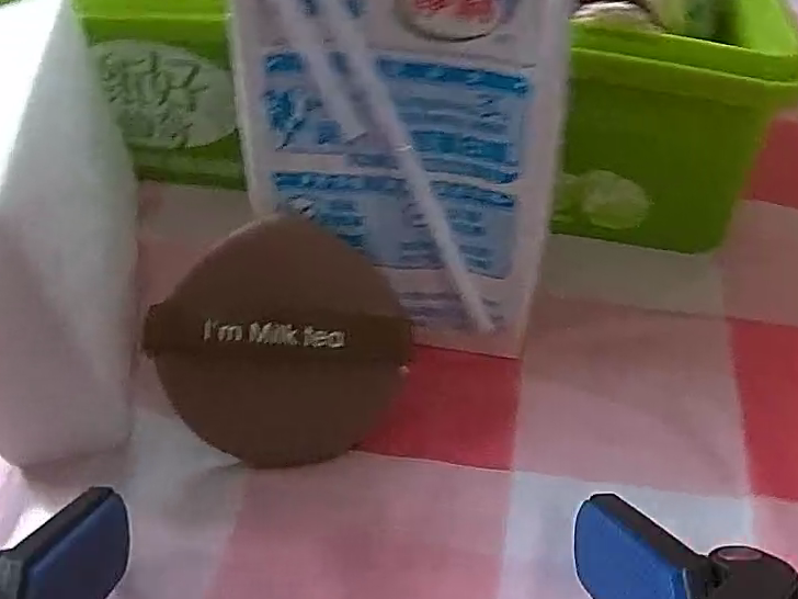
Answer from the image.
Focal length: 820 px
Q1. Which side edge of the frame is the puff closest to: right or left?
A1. left

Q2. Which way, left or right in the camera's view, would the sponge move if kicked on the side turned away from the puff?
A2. right

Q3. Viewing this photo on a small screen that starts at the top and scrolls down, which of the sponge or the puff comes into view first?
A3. the sponge

